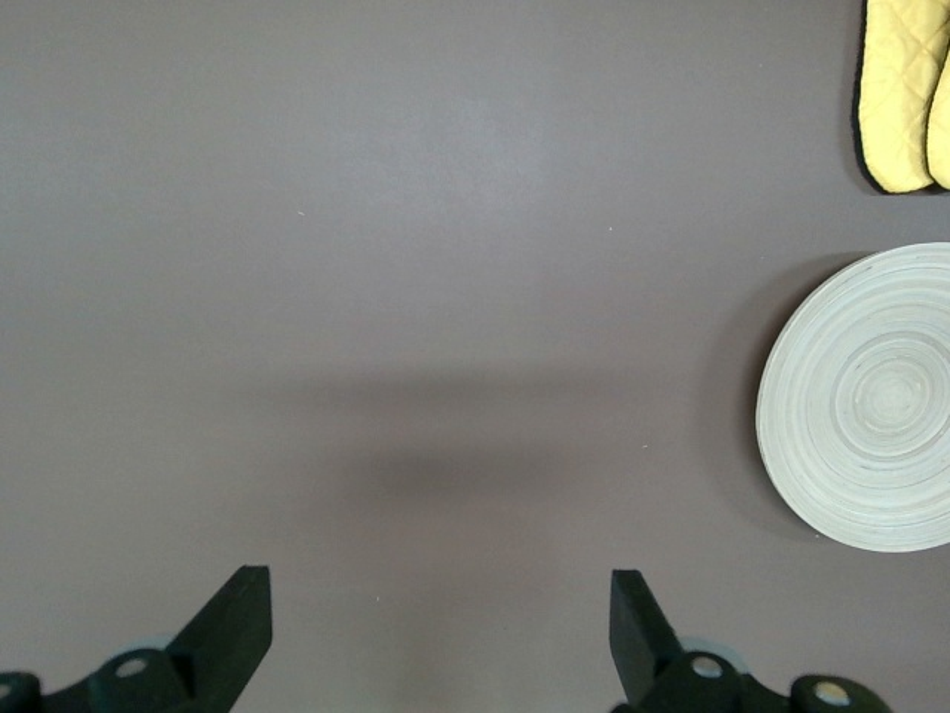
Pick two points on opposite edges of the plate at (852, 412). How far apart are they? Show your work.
Real size ≈ 27.2 cm
Edges: (852, 265), (852, 545)
Apparent size = 545 - 265 = 280 px
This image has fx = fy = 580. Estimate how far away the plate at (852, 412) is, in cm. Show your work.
Distance from the camera = focal length * real size / apparent size = 580 * 27.2 / 280 = 56.3 cm
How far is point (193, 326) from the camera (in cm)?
53.2
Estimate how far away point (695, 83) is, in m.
0.506
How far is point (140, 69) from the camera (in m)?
0.491
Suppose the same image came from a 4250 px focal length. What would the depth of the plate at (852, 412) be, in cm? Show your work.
Distance from the camera = focal length * real size / apparent size = 4250 * 27.2 / 280 = 412.9 cm
